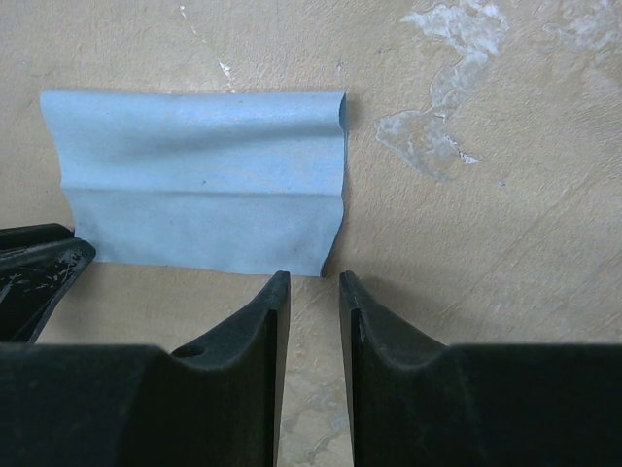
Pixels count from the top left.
Please work out how wide the light blue cloth @ (x=224, y=182) is. No need to be exact. Tell me briefly. -> Side to side, the width of the light blue cloth @ (x=224, y=182) is about 8 centimeters.
